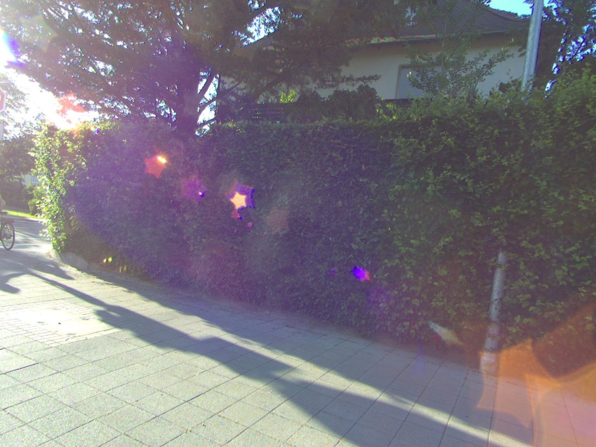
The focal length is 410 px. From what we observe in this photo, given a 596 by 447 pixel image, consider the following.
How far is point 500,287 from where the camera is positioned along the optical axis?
15.8 ft

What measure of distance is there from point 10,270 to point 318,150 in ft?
21.0

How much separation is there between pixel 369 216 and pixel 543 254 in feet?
6.53

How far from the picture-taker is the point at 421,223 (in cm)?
523

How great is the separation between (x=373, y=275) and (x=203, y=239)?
2914mm

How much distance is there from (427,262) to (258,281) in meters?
2.57

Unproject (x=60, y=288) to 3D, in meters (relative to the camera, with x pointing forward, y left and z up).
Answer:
(6.52, 3.87, -1.02)

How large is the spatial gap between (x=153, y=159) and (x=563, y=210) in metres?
6.04

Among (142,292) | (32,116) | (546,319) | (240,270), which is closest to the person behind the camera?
(546,319)

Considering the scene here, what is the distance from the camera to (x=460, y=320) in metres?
4.99

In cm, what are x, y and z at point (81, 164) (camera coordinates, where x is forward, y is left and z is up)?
(770, 408, 108)

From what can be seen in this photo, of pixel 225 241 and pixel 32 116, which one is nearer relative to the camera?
pixel 225 241

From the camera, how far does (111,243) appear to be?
7.97 meters

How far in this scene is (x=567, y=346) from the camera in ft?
14.9

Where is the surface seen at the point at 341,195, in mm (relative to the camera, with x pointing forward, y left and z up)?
(5714, -582, 365)

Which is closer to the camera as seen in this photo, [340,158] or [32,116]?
[340,158]

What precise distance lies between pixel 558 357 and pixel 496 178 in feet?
6.58

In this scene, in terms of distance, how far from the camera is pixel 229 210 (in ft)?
21.2

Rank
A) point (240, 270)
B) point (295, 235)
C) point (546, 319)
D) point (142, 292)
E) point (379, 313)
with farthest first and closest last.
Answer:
point (142, 292), point (240, 270), point (295, 235), point (379, 313), point (546, 319)

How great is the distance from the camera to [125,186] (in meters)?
7.53

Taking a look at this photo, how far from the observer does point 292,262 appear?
20.1ft

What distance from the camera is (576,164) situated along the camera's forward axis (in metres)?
4.47

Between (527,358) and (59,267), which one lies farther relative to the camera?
(59,267)
